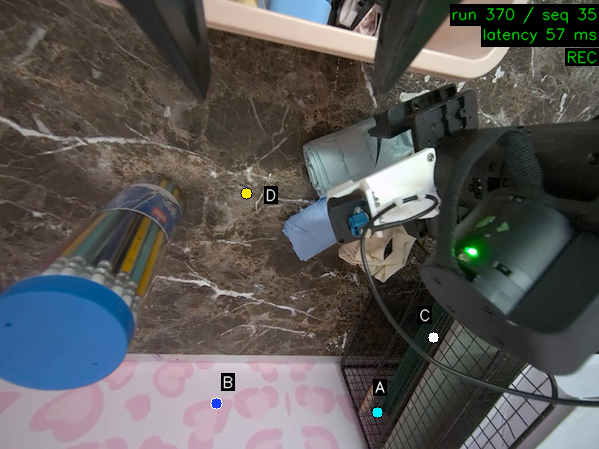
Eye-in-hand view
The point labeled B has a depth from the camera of 41.5 centimeters.
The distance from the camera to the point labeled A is 43.9 centimeters.
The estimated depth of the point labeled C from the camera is 33.6 centimeters.
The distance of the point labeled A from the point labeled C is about 19.7 centimeters.
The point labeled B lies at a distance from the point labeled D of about 31.8 centimeters.
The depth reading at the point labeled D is 34.2 centimeters.
